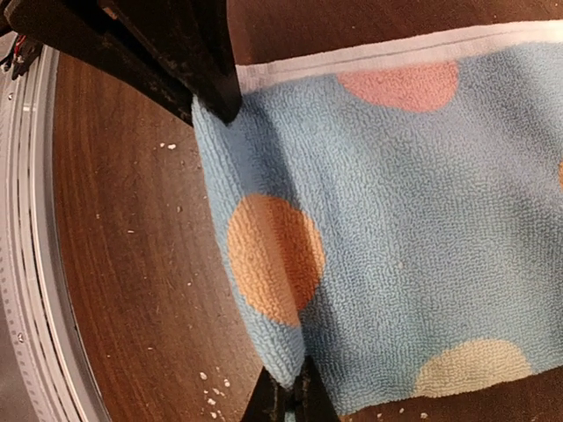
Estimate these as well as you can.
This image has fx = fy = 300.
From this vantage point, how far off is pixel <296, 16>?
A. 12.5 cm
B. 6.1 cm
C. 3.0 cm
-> A. 12.5 cm
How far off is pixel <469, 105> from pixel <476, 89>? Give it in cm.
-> 0.8 cm
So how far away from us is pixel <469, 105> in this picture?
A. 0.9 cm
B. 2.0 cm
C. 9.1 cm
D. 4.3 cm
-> C. 9.1 cm
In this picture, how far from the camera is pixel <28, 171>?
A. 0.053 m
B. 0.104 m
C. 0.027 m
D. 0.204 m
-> D. 0.204 m
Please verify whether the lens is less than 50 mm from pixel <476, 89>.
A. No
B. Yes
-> A. No
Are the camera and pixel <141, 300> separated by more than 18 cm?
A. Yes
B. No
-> B. No
